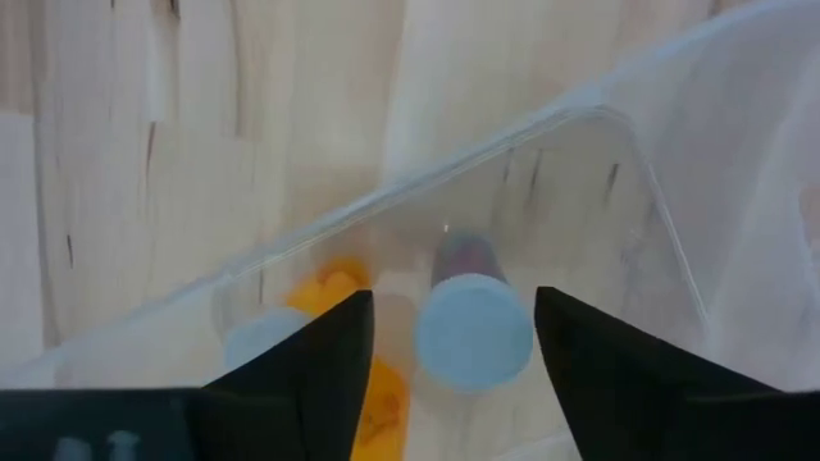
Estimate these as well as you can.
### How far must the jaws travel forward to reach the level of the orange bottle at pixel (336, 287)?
3.5 centimeters

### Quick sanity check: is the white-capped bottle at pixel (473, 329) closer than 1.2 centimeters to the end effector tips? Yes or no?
no

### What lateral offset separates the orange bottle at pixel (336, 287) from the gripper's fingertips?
3.8 centimeters left

